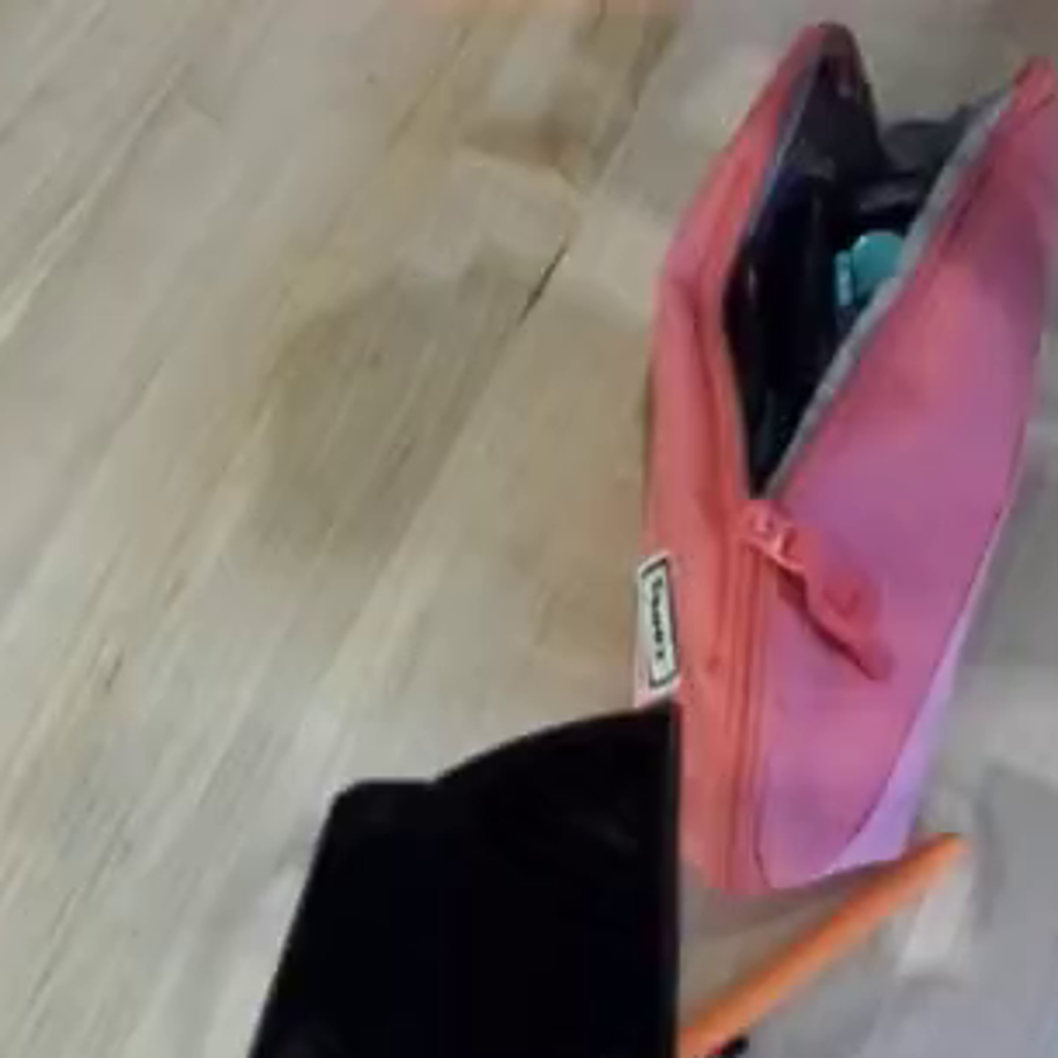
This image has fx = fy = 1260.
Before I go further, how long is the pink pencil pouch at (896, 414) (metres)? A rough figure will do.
Tip to tip, the pink pencil pouch at (896, 414) measures about 0.22 m.
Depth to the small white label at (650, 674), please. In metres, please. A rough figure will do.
The distance from the camera to the small white label at (650, 674) comes out to 0.34 m.
